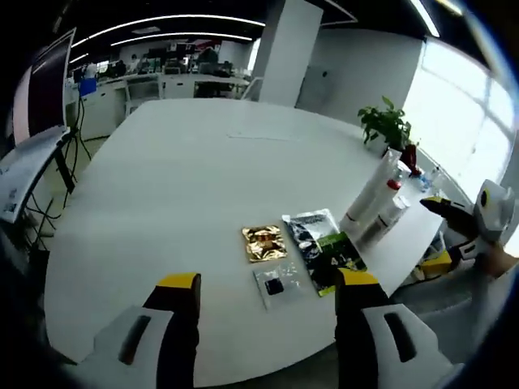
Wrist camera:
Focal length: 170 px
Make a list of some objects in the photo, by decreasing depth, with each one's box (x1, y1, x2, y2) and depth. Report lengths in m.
1. office chair: [125, 75, 161, 118]; 1.221 m
2. green potted plant: [358, 96, 411, 155]; 0.744 m
3. black green packet: [282, 209, 366, 297]; 0.273 m
4. gold foil packet: [242, 225, 287, 263]; 0.263 m
5. white bottle: [355, 196, 410, 250]; 0.227 m
6. clear plastic bag: [253, 259, 303, 310]; 0.217 m

